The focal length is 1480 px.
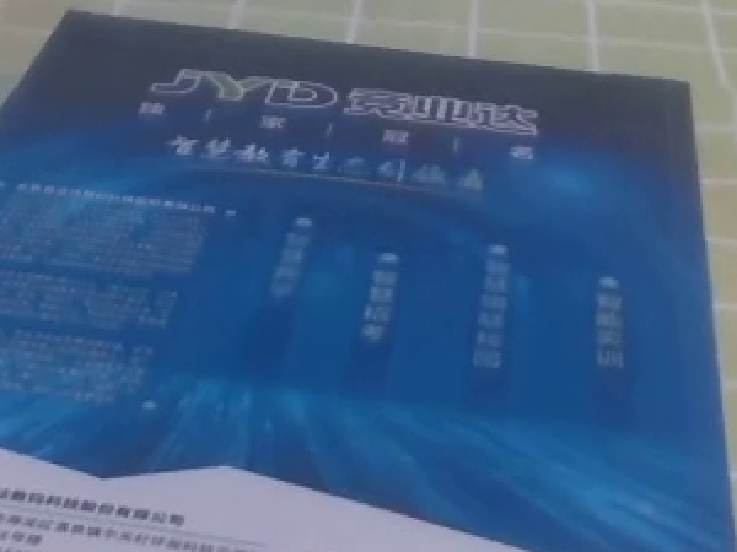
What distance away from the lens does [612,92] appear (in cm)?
49.3

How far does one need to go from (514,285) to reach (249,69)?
14.5 cm

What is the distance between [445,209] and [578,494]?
12.3cm

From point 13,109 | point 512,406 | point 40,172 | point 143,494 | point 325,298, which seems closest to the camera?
point 143,494

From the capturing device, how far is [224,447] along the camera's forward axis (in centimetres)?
32.3

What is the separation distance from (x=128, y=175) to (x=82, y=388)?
0.104m

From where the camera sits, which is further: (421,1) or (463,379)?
(421,1)

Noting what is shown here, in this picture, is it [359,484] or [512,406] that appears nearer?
[359,484]

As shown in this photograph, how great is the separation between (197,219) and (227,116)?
64 millimetres

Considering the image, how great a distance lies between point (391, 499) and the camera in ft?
1.027

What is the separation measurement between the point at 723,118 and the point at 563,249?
0.177 metres

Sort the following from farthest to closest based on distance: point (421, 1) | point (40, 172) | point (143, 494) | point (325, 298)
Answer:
point (421, 1) → point (40, 172) → point (325, 298) → point (143, 494)

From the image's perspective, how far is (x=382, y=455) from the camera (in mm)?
326

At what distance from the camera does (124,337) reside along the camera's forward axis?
0.356 metres

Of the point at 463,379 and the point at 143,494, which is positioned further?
the point at 463,379

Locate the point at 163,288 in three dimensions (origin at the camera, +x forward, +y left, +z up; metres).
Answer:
(0.376, 0.052, -0.003)

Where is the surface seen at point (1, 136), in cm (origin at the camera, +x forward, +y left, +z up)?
(44.1, 10.9, 4.2)

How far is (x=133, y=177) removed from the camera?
0.425 meters

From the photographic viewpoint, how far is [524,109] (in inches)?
18.88

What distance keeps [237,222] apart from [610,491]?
0.138 metres

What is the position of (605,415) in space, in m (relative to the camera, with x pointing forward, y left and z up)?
(0.344, -0.054, -0.032)

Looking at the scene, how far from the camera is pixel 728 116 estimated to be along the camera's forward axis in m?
0.562

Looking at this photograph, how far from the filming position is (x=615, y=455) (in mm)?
332
